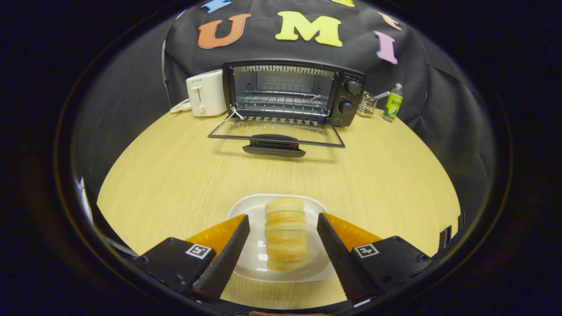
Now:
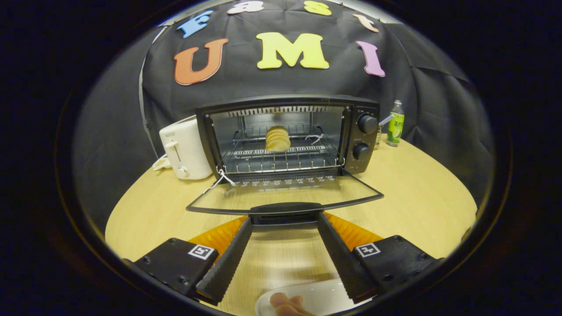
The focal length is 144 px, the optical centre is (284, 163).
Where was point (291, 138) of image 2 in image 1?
[293, 94]
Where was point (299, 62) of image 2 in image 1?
[314, 38]
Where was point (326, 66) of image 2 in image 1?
[340, 44]
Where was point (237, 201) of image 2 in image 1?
[242, 130]
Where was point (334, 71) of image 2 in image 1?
[347, 50]
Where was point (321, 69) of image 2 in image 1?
[334, 46]
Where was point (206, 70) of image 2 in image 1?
[228, 38]
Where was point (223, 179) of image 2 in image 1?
[234, 114]
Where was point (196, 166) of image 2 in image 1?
[213, 106]
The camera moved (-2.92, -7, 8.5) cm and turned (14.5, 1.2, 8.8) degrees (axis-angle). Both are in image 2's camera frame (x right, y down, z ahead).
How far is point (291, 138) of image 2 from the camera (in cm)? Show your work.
Match in image 1: (293, 94)
Lens distortion: too large to triangulate
Depth ≈ 41.8 cm
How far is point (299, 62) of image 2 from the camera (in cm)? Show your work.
Match in image 1: (314, 38)
Lens distortion: too large to triangulate
Depth ≈ 50.9 cm
